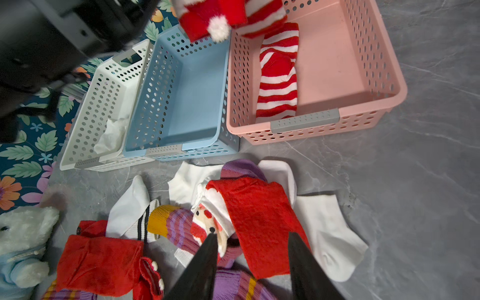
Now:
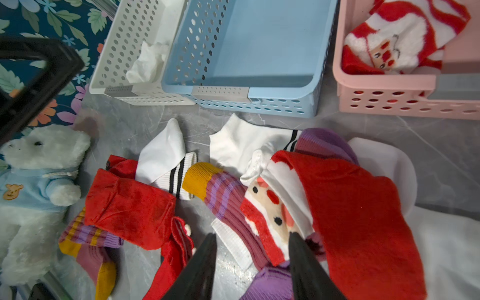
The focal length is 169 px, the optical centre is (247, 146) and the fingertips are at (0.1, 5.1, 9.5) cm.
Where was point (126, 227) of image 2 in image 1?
[98, 281]
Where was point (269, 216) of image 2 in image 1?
[207, 228]
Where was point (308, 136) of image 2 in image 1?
[227, 166]
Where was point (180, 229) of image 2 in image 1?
[148, 267]
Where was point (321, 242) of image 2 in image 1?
[237, 235]
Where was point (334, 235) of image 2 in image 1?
[244, 227]
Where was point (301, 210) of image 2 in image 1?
[225, 217]
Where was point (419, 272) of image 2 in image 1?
[304, 238]
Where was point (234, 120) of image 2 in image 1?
[185, 166]
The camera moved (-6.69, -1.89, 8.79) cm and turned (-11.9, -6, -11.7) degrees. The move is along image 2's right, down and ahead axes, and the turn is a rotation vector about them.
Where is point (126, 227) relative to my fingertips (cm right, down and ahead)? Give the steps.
In image 1: (98, 281)
Lens distortion: small, but non-square pixels can throw off triangulation
Estimated depth: about 26.1 cm
Right of the camera: about -18.8 cm
Down from the camera: about 11.8 cm
Offset = (right, down, depth) - fingertips = (-18.8, 11.8, 26.1) - (0.1, 5.1, 9.5) = (-18.9, 6.7, 16.6) cm
Between the fingers? no
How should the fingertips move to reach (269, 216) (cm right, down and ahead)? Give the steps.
In image 1: (207, 228)
Lens distortion: small
With the camera's turn undone = (207, 228) rotated by (11.9, 6, 11.7) degrees = (216, 180)
Disparity in x = 216 - 269 = -53 px
Pixels from centre = 216 - 247 = -31 px
Depth = (focal length * move right - pixels from centre * move ahead) / disparity = (169 * (-6.69) - (-31) * 8.79) / (-53) = (-1130.61 - (-272.49)) / (-53) = -858.12 / (-53) = 16.2 cm
Right of the camera: about 2.2 cm
Down from the camera: about 6.3 cm
Offset = (right, down, depth) - fingertips = (2.2, 6.3, 16.2) - (0.1, 5.1, 9.5) = (2.1, 1.2, 6.7) cm
Between the fingers? no
